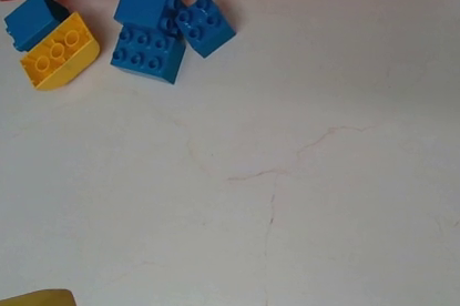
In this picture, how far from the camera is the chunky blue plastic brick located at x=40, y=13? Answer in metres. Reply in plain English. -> From where the picture was taken, the chunky blue plastic brick located at x=40, y=13 is about 0.340 m away.
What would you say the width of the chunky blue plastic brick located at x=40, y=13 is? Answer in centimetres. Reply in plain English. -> In reality, the chunky blue plastic brick located at x=40, y=13 is 4.3 cm wide.
